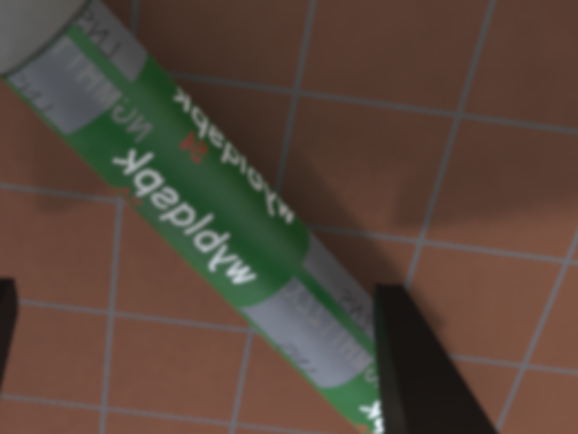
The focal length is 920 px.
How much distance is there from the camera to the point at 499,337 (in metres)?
0.18

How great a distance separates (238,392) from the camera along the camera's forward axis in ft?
0.62

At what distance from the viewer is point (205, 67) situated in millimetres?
144

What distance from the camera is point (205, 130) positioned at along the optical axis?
0.14 metres

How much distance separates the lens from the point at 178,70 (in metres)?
0.14

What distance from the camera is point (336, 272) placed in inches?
6.18

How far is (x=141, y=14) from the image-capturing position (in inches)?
5.46
